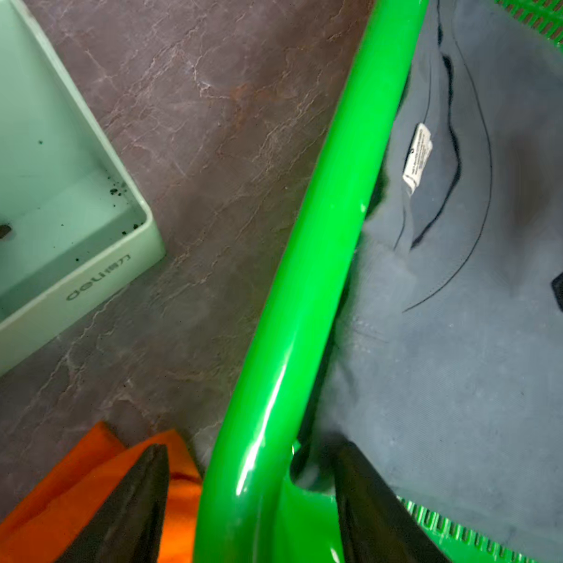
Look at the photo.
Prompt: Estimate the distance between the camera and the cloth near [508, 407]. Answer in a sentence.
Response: It's about 0.137m away.

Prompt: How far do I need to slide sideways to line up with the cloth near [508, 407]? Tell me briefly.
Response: Roughly 0.112m right.

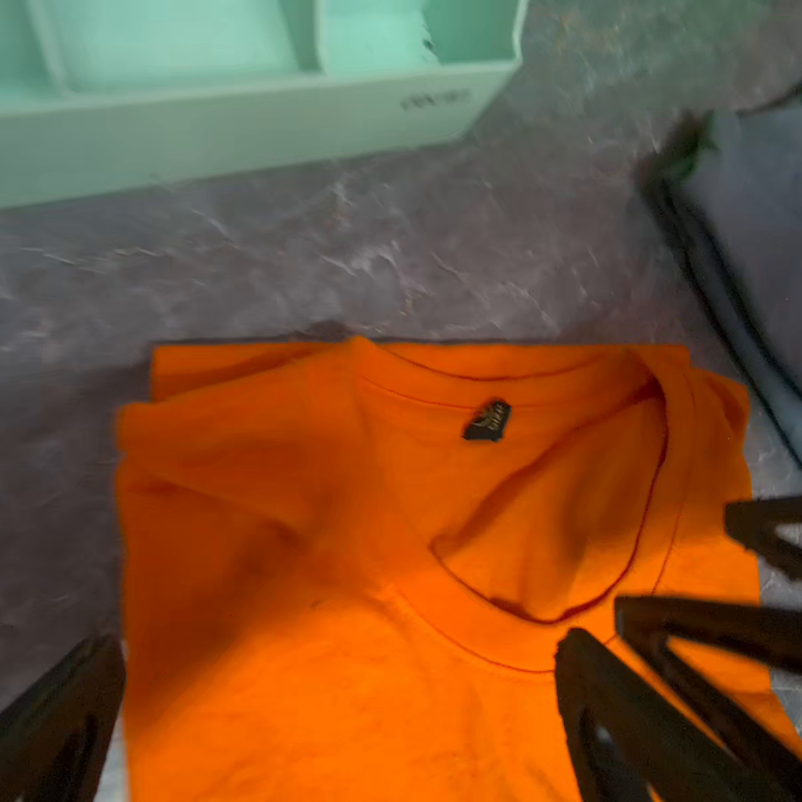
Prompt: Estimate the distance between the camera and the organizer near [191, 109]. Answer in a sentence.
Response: It's about 0.140m away.

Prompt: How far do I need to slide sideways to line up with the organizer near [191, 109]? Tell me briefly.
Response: Roughly 0.045m left.

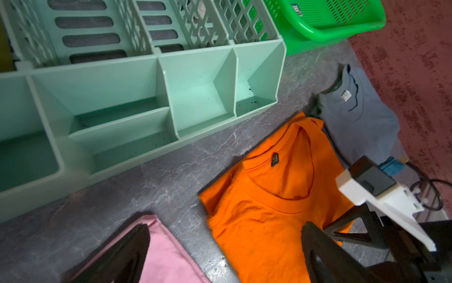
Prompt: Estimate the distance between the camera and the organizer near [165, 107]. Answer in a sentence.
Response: It's about 0.151m away.

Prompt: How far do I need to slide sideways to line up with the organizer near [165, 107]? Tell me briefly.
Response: Roughly 0.056m left.

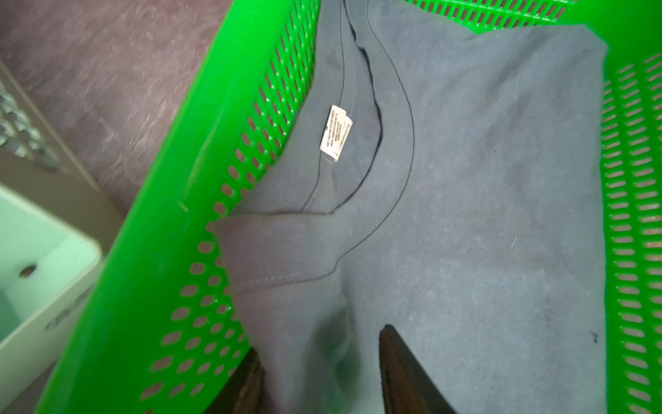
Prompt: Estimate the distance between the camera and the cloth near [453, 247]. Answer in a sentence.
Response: It's about 0.142m away.

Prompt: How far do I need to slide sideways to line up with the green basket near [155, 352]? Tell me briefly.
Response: Roughly 0.060m left.

